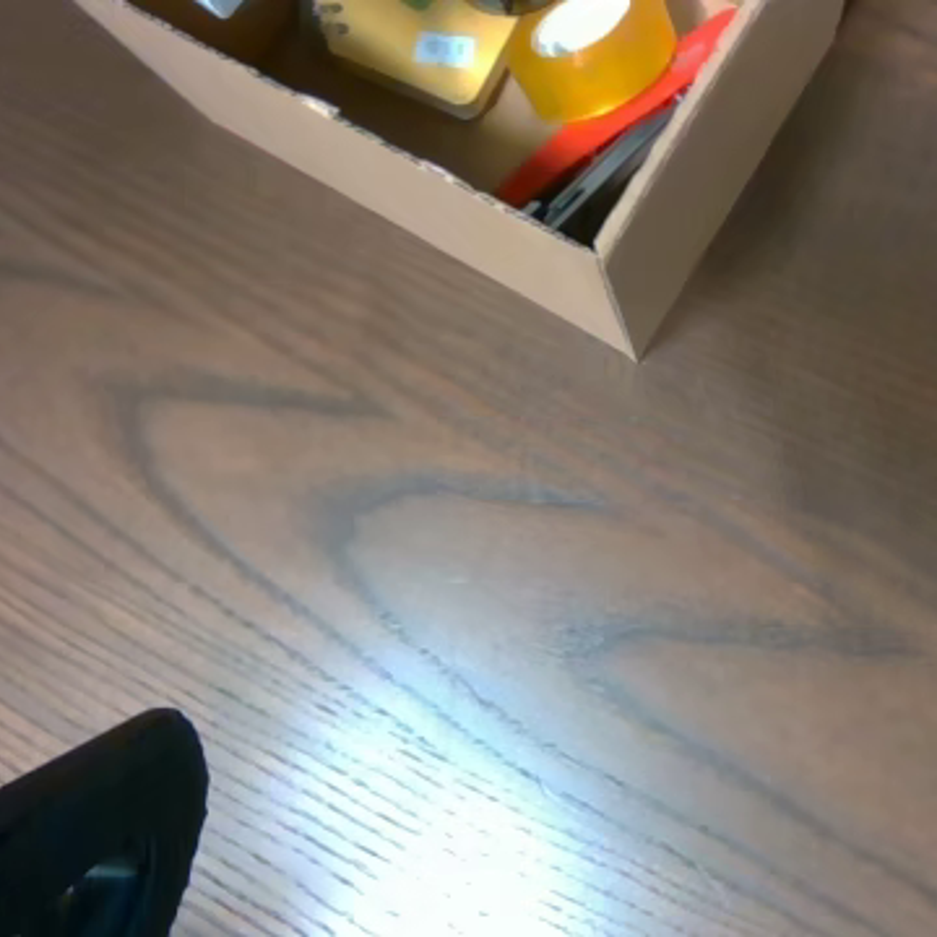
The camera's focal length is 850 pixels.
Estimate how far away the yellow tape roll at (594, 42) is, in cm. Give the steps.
Physical span ≈ 5.1 cm
Edge pixels: (511, 61), (670, 61)
Apparent span = 670 - 511 = 159 px
Distance = focal length * physical span / apparent span = 850 * 5.1 / 159 = 27.3 cm
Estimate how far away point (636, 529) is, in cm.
28.3
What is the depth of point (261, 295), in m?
0.311
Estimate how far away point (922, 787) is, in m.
0.263
